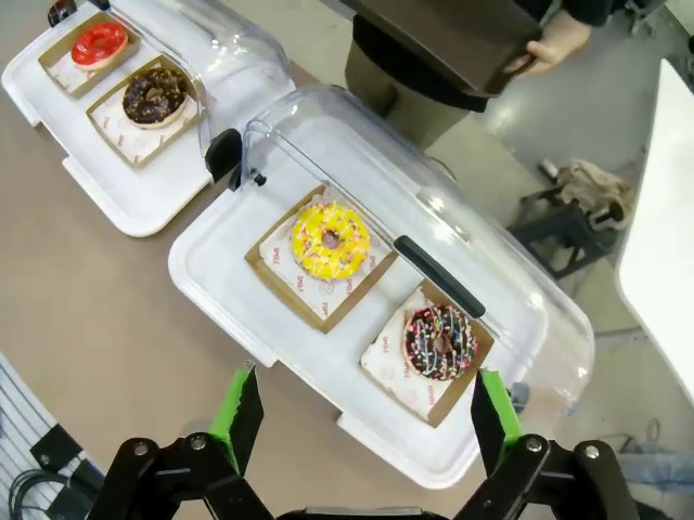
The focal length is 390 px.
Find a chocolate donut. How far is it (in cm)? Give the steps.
Location: (439, 346)
Endpoints: (440, 306), (440, 379)
Span in the image = 379 − 306 = 73 px
Physical span ≈ 8.9 cm
Distance from the camera = focal length × physical span ÷ span in the image = 390 × 8.9 ÷ 73 = 47.5 cm
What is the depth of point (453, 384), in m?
0.47
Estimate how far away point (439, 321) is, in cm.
45.9
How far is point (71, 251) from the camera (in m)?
0.41
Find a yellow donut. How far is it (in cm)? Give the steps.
Location: (329, 233)
Endpoints: (292, 241), (369, 241)
Span in the image = 369 − 292 = 77 px
Physical span ≈ 9.2 cm
Distance from the camera = focal length × physical span ÷ span in the image = 390 × 9.2 ÷ 77 = 46.6 cm
